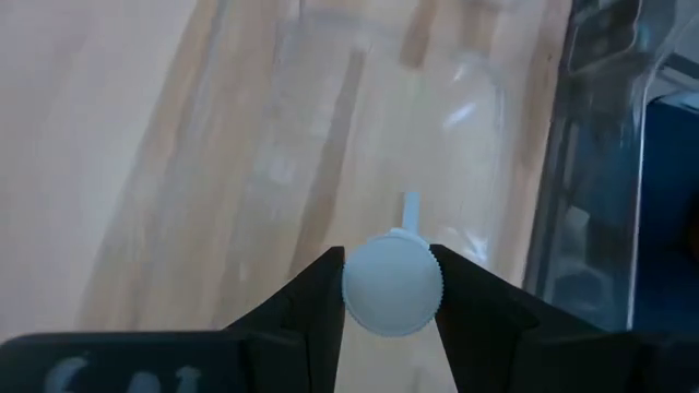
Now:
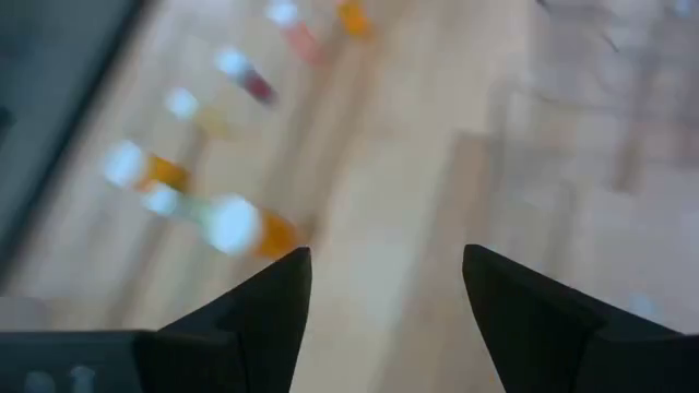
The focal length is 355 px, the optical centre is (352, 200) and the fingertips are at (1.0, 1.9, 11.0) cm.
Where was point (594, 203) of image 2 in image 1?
[383, 76]
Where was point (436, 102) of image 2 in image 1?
out of view
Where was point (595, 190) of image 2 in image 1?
[385, 61]
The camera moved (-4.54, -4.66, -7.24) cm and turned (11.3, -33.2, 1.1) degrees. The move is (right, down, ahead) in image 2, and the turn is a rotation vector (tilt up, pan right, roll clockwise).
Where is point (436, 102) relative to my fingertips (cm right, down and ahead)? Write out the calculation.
In image 1: out of view, so can't triangulate
Depth by eye ≈ 32.3 cm
Right of the camera = (x − centre x) × depth / focal length = (436 − 352) × 32.3 / 355 = 7.6 cm
Down from the camera = (y − centre y) × depth / focal length = (102 − 200) × 32.3 / 355 = -8.9 cm
Offset = (right, down, depth) − fingertips = (7.6, -8.9, 32.3) − (1.0, 1.9, 11.0) = (6.6, -10.8, 21.3) cm
Between the fingers? no
